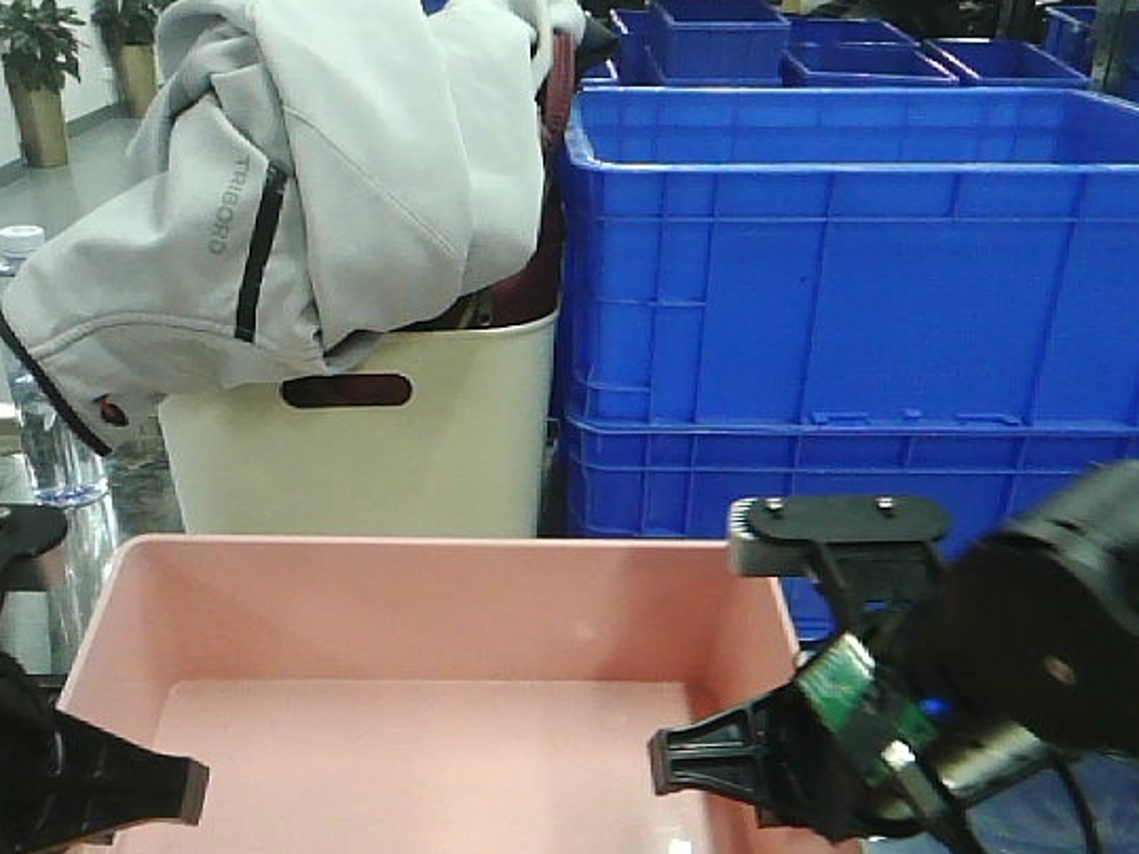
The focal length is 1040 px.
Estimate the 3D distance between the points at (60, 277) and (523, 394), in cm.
26.3
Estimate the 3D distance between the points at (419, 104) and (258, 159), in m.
0.09
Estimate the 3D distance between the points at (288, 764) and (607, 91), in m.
0.59
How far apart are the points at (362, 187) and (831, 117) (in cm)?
51.9
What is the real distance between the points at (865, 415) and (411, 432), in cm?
28.0
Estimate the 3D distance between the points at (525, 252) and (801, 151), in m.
0.43
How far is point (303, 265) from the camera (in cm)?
49.1
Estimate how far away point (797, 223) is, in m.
0.59
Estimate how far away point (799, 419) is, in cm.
63.9
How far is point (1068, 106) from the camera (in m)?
0.83
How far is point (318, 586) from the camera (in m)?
0.53
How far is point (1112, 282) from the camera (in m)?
0.61
